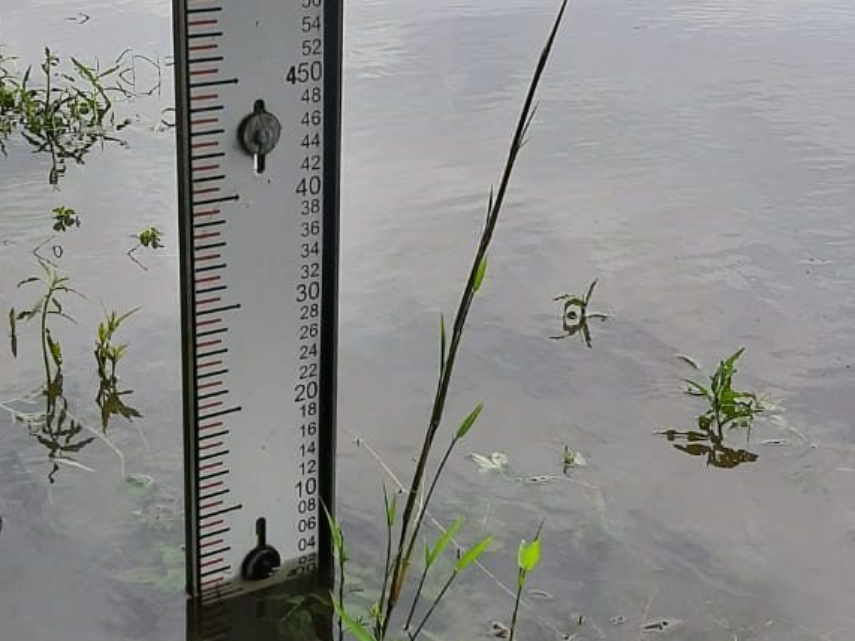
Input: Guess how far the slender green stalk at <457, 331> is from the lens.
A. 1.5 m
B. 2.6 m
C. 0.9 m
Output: A
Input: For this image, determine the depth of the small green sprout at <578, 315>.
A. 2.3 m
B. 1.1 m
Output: A
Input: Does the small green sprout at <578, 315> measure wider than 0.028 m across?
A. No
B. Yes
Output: B
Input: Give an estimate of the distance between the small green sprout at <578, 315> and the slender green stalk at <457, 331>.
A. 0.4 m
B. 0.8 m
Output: B
